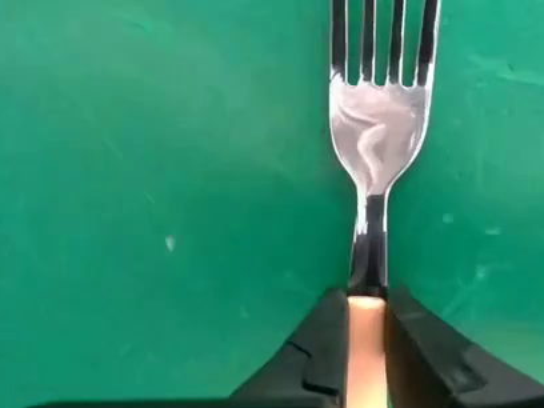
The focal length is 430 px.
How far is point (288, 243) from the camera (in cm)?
11.4
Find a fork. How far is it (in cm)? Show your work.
Position in the image: (379, 112)
Opposite edges: (334, 145), (419, 149)
Size in pixels = sqrt((419 - 334)^2 + (149 - 145)^2) = 85 px
True size: about 2.0 cm
Depth = focal length * true size / size in pixels = 430 * 2.0 / 85 = 10.1 cm
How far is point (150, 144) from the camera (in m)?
0.114
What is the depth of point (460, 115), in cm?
10.2
